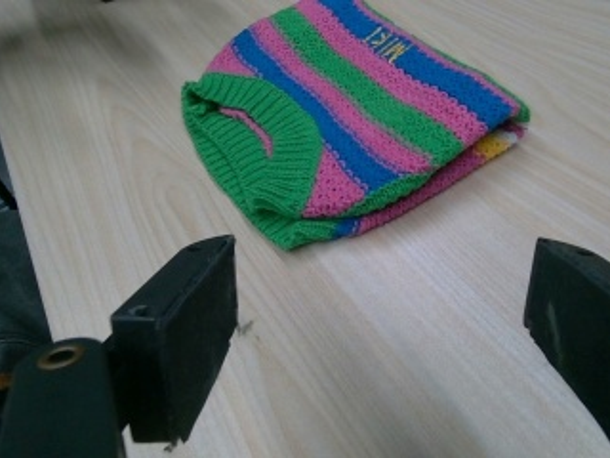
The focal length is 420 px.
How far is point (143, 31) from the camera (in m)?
0.321
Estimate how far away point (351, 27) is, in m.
0.239
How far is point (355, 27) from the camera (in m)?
0.238
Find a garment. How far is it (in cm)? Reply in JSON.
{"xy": [342, 121], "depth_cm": 20.2}
